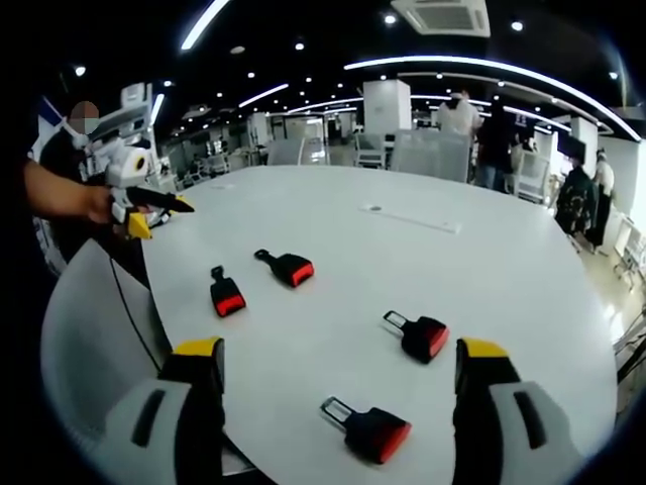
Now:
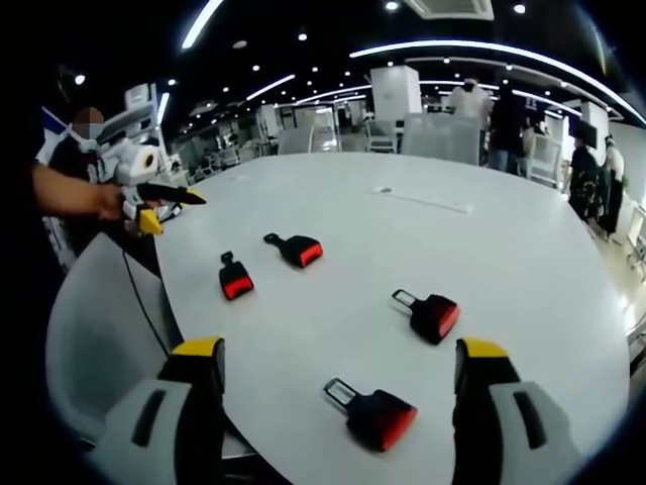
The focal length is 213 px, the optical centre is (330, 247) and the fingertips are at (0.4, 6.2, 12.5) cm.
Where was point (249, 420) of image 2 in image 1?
[248, 436]
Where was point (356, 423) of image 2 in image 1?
[354, 439]
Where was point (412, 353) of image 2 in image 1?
[403, 372]
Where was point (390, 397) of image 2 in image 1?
[385, 414]
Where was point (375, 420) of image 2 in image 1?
[372, 436]
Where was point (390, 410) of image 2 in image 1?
[385, 426]
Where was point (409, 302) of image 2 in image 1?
[400, 323]
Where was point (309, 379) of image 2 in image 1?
[305, 397]
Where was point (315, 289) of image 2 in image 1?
[307, 308]
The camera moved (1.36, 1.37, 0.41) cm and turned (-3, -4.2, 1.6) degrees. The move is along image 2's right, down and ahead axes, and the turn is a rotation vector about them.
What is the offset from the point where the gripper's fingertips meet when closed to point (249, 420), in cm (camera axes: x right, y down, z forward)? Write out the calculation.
Same point in image 1: (248, 436)
Lens distortion: too large to triangulate
Estimated depth ≈ 15.1 cm
Right of the camera ≈ -8.2 cm
Down from the camera ≈ 17.5 cm
From the fingertips = (right, down, depth) − fingertips = (-8.2, 17.5, 15.1) − (0.4, 6.2, 12.5) = (-8.6, 11.3, 2.6) cm
Is that point where the fingertips would close? no
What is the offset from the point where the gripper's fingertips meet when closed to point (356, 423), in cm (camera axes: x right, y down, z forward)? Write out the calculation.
Same point in image 1: (354, 439)
Lens distortion: too large to triangulate
Estimated depth ≈ 13.1 cm
Right of the camera ≈ 2.2 cm
Down from the camera ≈ 14.6 cm
From the fingertips = (right, down, depth) − fingertips = (2.2, 14.6, 13.1) − (0.4, 6.2, 12.5) = (1.8, 8.4, 0.6) cm
Is that point where the fingertips would close? no
